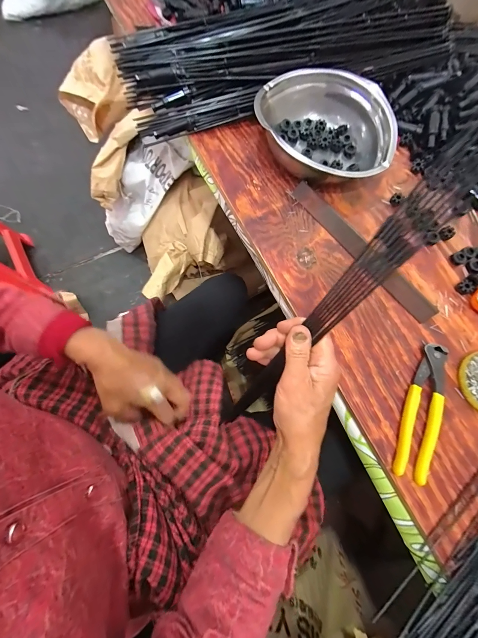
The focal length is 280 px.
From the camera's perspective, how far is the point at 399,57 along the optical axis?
1.563 feet

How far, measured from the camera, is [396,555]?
79.0 cm

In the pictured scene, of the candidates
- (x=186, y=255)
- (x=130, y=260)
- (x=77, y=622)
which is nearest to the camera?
(x=77, y=622)

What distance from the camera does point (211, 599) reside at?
0.24m

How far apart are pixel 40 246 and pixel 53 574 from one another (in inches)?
61.68

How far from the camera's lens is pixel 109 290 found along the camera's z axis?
1.19 m

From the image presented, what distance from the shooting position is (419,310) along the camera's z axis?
378 millimetres

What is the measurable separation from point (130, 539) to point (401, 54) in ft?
2.68

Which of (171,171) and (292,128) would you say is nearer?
(292,128)

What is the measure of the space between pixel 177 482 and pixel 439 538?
0.994ft

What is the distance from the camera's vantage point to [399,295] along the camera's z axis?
385mm

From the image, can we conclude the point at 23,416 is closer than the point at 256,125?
Yes

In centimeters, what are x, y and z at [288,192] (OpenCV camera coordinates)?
(7.8, -20.1, 43.8)

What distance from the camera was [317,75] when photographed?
0.43 meters

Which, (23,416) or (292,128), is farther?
(292,128)

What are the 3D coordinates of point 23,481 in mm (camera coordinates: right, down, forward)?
(-163, 123, 209)

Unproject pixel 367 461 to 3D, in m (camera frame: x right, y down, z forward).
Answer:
(0.164, 0.181, 0.351)

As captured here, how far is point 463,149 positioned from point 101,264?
128.3cm

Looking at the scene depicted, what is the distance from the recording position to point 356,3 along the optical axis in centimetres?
47.7

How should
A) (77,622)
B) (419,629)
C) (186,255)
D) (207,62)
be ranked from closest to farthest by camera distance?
(77,622) → (419,629) → (207,62) → (186,255)

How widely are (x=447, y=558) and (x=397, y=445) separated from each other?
0.12 m

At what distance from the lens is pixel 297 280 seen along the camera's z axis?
1.283 feet

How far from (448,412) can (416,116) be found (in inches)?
18.93
